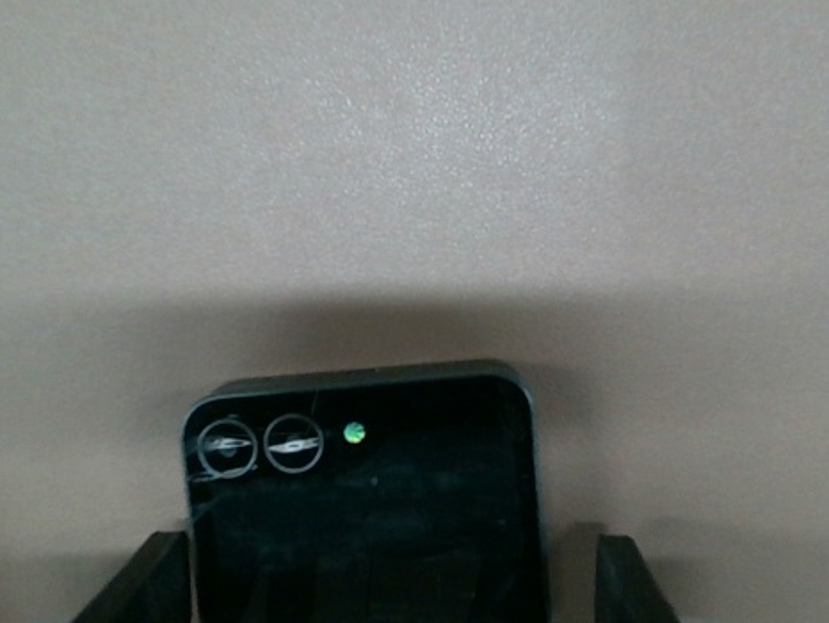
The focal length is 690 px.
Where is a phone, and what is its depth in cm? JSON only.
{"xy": [370, 572], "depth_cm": 13.7}
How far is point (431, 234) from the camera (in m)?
0.147
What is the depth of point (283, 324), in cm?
14.9
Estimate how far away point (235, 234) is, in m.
0.147
